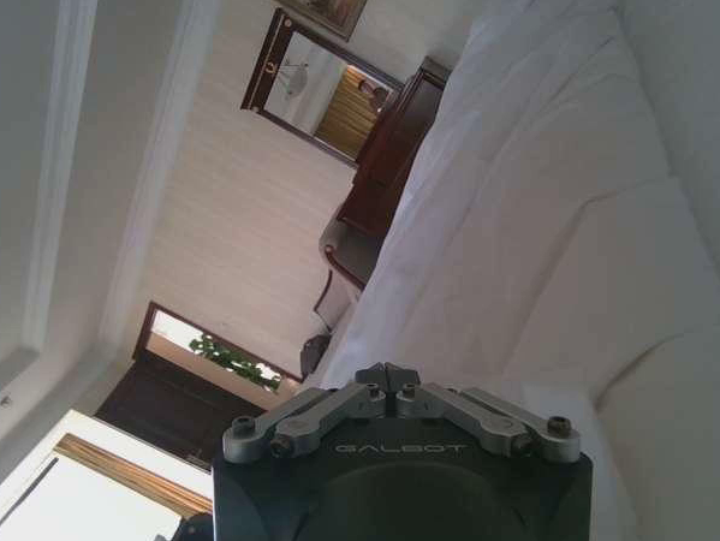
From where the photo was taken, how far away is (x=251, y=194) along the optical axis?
152.28 inches

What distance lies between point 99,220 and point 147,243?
2.250ft

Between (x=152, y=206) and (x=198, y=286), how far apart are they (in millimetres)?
859

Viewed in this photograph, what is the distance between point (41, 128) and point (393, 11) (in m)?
2.230

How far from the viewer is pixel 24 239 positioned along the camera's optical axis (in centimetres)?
306.7

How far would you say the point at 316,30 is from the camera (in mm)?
3133

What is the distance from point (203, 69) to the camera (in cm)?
341.0

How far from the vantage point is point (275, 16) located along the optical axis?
10.073ft

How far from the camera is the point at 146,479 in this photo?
4.998 m

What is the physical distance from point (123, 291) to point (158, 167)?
146.2 centimetres

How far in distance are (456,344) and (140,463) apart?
5321 millimetres

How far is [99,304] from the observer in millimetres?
4521

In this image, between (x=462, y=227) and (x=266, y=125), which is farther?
(x=266, y=125)

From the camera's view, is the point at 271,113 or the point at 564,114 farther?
the point at 271,113

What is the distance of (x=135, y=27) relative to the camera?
2.778 metres

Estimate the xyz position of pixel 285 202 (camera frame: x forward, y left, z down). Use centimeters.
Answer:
(385.4, 60.8, -55.6)

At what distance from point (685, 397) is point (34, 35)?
2.943 m

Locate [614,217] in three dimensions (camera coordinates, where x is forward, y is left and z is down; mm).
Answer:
(419, -228, -48)

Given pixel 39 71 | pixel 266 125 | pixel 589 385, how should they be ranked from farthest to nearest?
pixel 266 125 → pixel 39 71 → pixel 589 385

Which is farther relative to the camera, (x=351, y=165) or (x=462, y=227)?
(x=351, y=165)

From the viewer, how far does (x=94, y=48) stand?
2.545m

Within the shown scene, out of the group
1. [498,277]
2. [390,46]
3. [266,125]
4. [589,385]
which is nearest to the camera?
[589,385]

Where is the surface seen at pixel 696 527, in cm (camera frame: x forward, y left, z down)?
(24.1, -17.3, 13.2)
